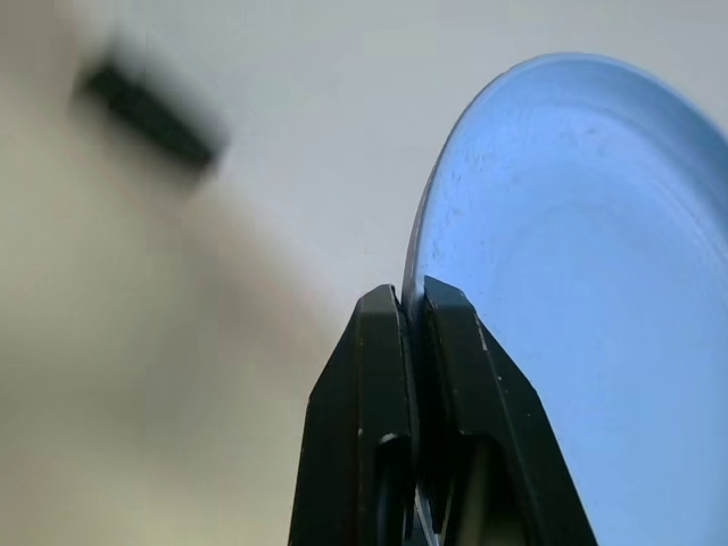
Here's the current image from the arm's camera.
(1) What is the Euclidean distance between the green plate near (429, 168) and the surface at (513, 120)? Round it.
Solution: There isn't a green plate in this view.
(2) dist the surface at (443, 488) to the surface at (501, 391)? No need to be exact.
Solution: 16 millimetres
(3) Find the blue plate. Give the pixel, then the depth in millimeters.
Solution: (580, 296), 142 millimetres
(4) Looking at this photo, what's the depth of the surface at (382, 322)? No need to be exact.
Solution: 74 millimetres
